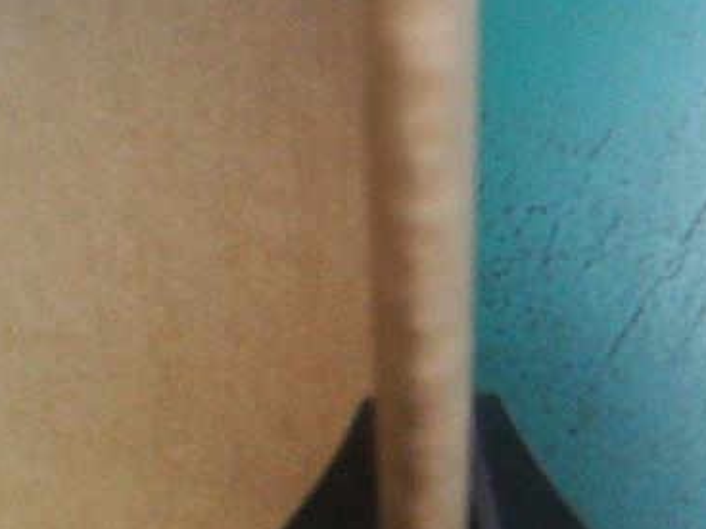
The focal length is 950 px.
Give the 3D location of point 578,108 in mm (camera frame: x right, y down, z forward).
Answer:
(90, -62, 369)

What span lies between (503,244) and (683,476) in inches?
4.20

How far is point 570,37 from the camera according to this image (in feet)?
1.234

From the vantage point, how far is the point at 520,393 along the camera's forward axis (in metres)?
0.351

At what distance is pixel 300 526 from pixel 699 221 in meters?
0.291

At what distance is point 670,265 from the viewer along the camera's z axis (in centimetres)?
34.3

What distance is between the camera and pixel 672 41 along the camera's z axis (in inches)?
14.21

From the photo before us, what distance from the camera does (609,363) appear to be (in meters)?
0.343

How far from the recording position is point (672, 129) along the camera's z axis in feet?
1.162

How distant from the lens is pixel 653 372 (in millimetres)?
336

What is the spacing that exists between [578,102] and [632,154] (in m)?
0.031

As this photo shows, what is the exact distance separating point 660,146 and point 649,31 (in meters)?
0.048

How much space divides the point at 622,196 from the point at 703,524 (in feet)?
0.395

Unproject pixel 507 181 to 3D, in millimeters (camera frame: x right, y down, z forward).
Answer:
(62, -33, 373)

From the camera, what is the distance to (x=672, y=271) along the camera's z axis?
0.342m

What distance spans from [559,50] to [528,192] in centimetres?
6.1

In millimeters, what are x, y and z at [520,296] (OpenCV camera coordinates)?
(64, 12, 360)

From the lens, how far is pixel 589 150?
0.364m
